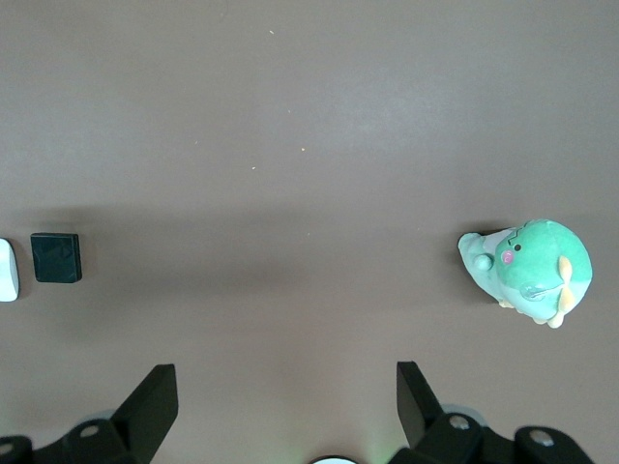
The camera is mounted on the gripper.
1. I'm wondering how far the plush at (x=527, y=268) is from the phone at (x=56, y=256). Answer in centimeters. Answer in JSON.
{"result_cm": 70.5}
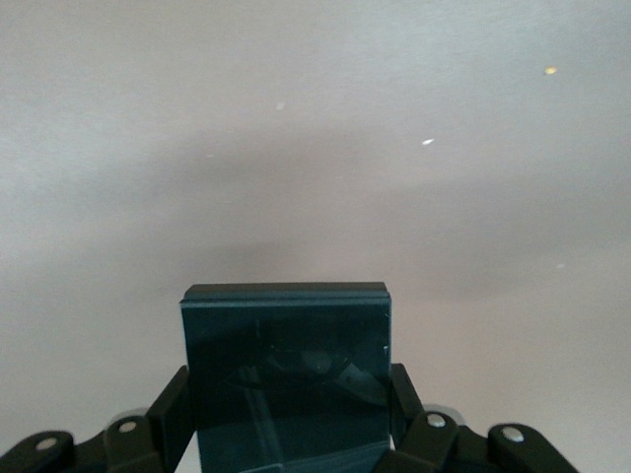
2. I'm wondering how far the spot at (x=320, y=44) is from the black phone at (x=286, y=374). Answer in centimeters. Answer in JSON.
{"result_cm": 19.2}
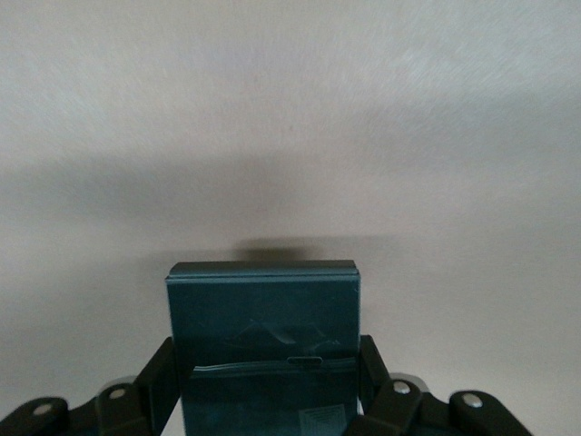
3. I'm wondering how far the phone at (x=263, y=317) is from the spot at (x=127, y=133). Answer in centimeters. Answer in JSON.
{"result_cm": 10.5}
